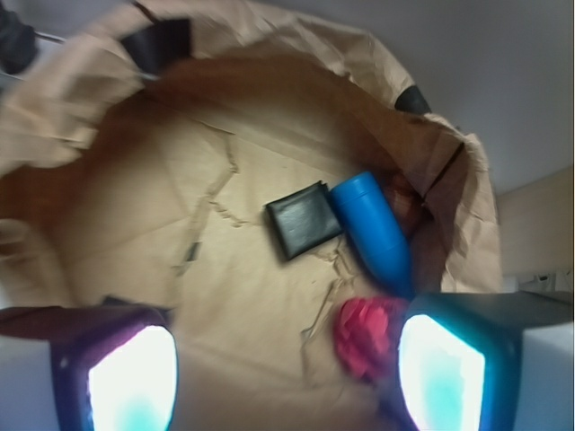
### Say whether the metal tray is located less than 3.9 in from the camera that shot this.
I'd need a view that shows the metal tray, and this one doesn't.

### Report the depth value at the point at (175, 133). Report lengths in inches. Reply in plain English.
From the lens, the point at (175, 133) is about 10.1 in away.

### please estimate depth for the point at (198, 292)
Report lengths in inches. Reply in plain English.
The estimated depth of the point at (198, 292) from the camera is 9.3 in.

### Depth estimate for the blue bottle, please. Report lengths in inches. Reply in plain English.
The blue bottle appears at a camera distance of 9.2 in.

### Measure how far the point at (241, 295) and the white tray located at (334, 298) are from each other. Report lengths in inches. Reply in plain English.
This image doesn't seem to have a white tray in it.

### Locate a black wallet and estimate the distance from the camera (inches).
(303, 220), 9.6 in

### Point to the brown paper sheet.
(181, 260)

